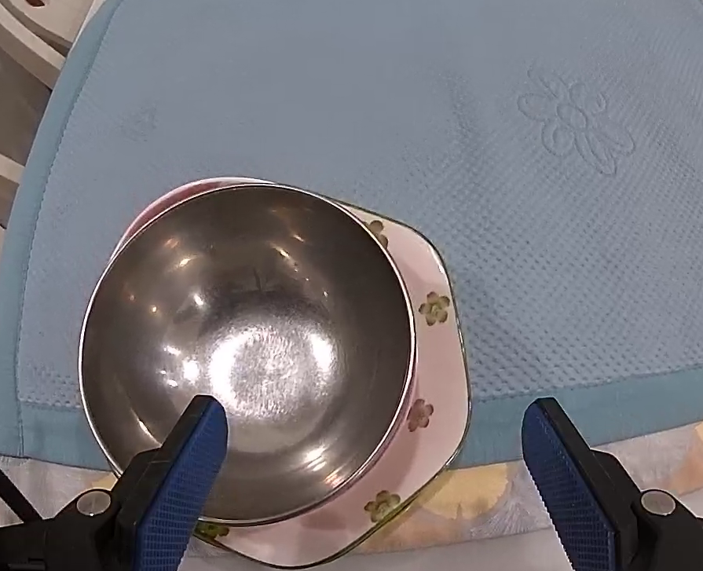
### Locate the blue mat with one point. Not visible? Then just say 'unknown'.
(443, 100)

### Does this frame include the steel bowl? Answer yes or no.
Yes

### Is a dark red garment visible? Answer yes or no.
No

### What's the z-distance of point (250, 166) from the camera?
Approximately 317 mm.

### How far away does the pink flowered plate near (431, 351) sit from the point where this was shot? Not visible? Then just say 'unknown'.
221 mm.

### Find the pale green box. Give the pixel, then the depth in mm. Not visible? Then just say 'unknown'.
unknown

